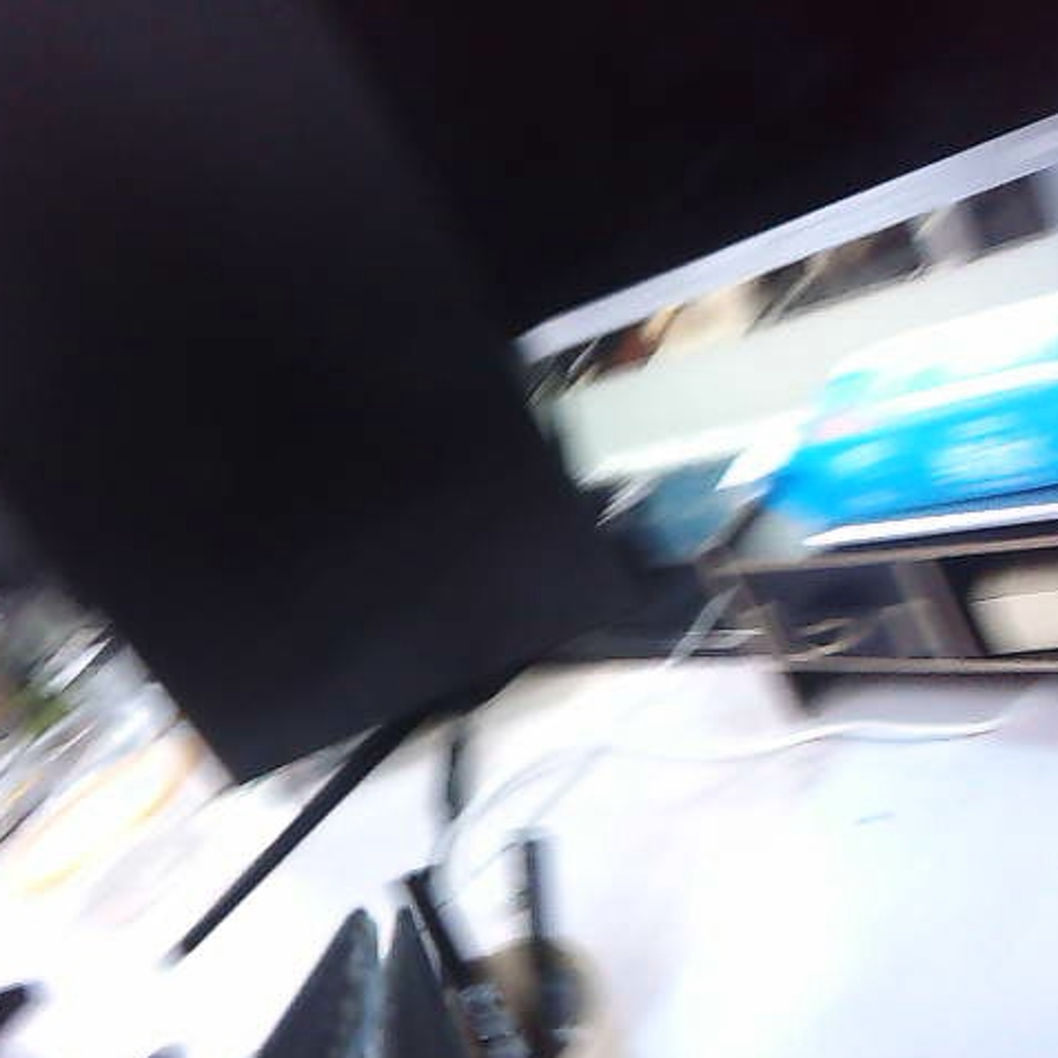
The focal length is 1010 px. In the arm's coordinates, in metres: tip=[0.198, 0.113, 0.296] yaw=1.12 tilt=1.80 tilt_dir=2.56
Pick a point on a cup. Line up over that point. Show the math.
Cup: at (529, 1008)
Going straight down, the gripper lands: below the image
Offset right in the image ≈ -0.075 m
Offset up in the image ≈ 0.228 m
Image right, in the arm's axes = (cos(yaw), sin(yaw)) = (cos(1.12), sin(1.12)) = (0.436, 0.900)
Image up, in the arm's axes = (-sin(yaw), cos(yaw)) = (-0.900, 0.436)
Move = offset right × image right + offset up × image up = -0.075 × (0.436, 0.900) + 0.228 × (-0.900, 0.436) = (-0.238, 0.032) m
New position = tip + move = (0.198, 0.113) + (-0.238, 0.032) = (-0.040, 0.145) m
Distance to move = √((-0.238)² + 0.032²) = 0.240 m
Lined up already (within 0.02 m)? 0.240 ≥ 0.02, so no
